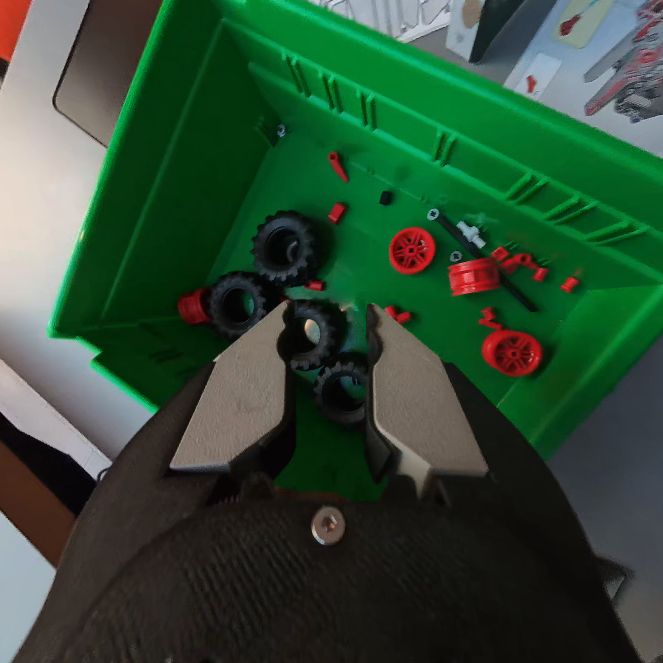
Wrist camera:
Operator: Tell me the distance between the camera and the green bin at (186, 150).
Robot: The scene depth at the green bin at (186, 150) is 17.4 centimetres.
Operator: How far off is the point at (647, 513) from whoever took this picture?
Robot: The depth of the point at (647, 513) is 20.1 centimetres.
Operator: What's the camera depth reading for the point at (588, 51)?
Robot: From where the picture was taken, the point at (588, 51) is about 17.5 centimetres away.
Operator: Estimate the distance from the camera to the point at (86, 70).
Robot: The point at (86, 70) appears at a camera distance of 25.9 centimetres.
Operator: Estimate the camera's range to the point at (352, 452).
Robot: The image puts the point at (352, 452) at a depth of 20.9 centimetres.
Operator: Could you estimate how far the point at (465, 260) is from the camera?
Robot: Judging by eye, the point at (465, 260) is 20.6 centimetres from the camera.
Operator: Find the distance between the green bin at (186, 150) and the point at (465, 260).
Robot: The green bin at (186, 150) and the point at (465, 260) sit about 20.2 centimetres from each other.
